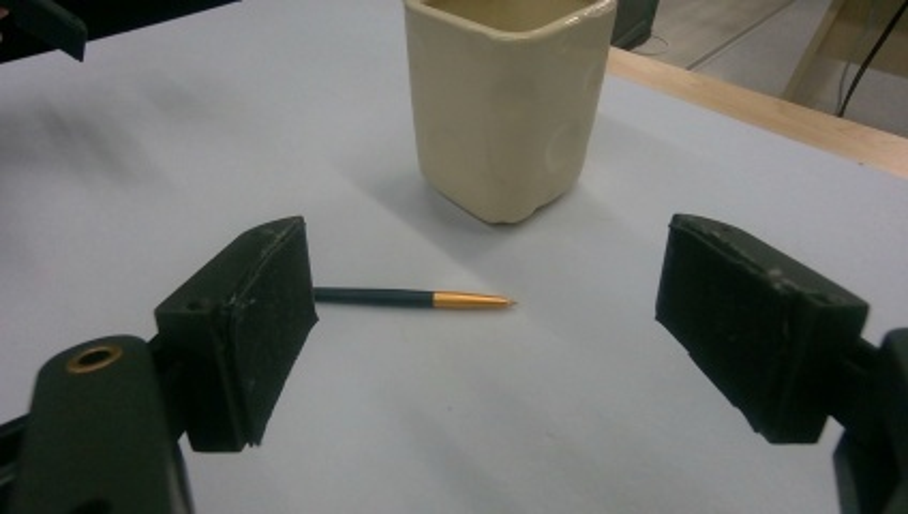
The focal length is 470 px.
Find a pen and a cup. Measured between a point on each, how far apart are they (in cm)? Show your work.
Pen: pixel (328, 294), depth ≈ 22.9 cm
Cup: pixel (506, 56), depth ≈ 18.9 cm
Difference across the image ≈ 13.0 cm
Depth difference = 22.9 - 18.9 = 4.0 cm
Distance = √(difference across the image² + depth difference²) = √(13.0² + 4.0²) = 13.6 cm
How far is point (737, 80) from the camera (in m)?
1.82
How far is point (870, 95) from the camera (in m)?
1.68
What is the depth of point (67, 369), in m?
0.06
